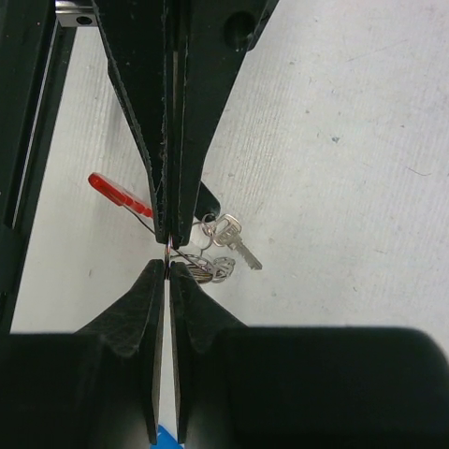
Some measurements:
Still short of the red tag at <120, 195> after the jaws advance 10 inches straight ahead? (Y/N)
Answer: N
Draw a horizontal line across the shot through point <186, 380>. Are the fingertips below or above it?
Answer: above
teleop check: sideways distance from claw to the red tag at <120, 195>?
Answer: left by 4.0 centimetres
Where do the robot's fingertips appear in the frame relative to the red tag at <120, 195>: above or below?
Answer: below
